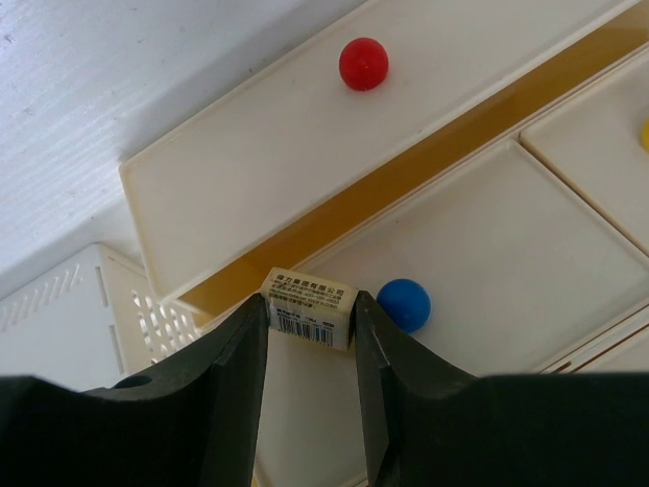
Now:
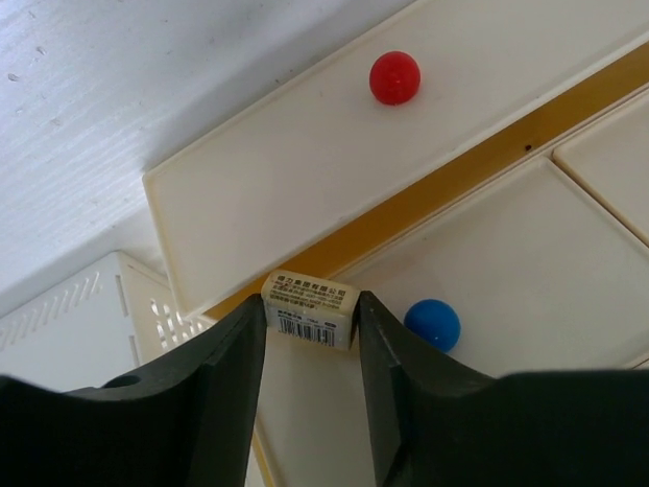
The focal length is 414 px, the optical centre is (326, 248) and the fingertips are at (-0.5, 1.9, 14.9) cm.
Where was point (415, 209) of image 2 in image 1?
[387, 192]
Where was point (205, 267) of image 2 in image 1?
[180, 252]
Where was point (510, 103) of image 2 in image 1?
[474, 86]
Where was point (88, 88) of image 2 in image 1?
[59, 77]
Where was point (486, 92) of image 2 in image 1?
[452, 76]
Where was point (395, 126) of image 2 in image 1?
[365, 111]
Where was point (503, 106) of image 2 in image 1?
[468, 88]
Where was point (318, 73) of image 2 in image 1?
[291, 62]
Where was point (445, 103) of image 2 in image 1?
[412, 88]
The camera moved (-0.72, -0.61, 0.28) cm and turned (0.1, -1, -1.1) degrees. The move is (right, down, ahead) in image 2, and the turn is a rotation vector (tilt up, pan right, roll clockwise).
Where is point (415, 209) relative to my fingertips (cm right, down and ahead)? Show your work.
Same point in image 1: (387, 192)
Lens distortion: small
Without the rotation = (387, 192) rotated by (-0.1, 1, 1.1) degrees = (395, 194)
Parallax in x = 395 - 415 = -20 px
Pixels from centre = 395 - 326 = 69 px
Depth = (focal length * move right - pixels from centre * move ahead) / parallax = (414 * (-0.72) - 69 * 0.28) / (-20) = (-298.08 - 19.32) / (-20) = -317.4 / (-20) = 15.9 cm
Right of the camera = (x - centre x) * depth / focal length = (415 - 326) * 15.9 / 414 = 3.4 cm
Down from the camera = (y - centre y) * depth / focal length = (209 - 248) * 15.9 / 414 = -1.5 cm
Offset = (right, down, depth) - fingertips = (3.4, -1.5, 15.9) - (-0.5, 1.9, 14.9) = (3.9, -3.4, 1.0) cm
Between the fingers? no
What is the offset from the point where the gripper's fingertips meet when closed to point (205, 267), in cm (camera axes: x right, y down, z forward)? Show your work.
Same point in image 1: (180, 252)
Lens distortion: small
Without the rotation = (180, 252) rotated by (-0.1, 1, 1.1) degrees = (188, 250)
Parallax in x = 188 - 205 = -17 px
Pixels from centre = 188 - 326 = -138 px
Depth = (focal length * move right - pixels from centre * move ahead) / parallax = (414 * (-0.72) - (-138) * 0.28) / (-17) = (-298.08 - (-38.64)) / (-17) = -259.44 / (-17) = 15.3 cm
Right of the camera = (x - centre x) * depth / focal length = (205 - 326) * 15.3 / 414 = -4.5 cm
Down from the camera = (y - centre y) * depth / focal length = (267 - 248) * 15.3 / 414 = 0.7 cm
Offset = (right, down, depth) - fingertips = (-4.5, 0.7, 15.3) - (-0.5, 1.9, 14.9) = (-4.0, -1.2, 0.4) cm
Between the fingers? maybe
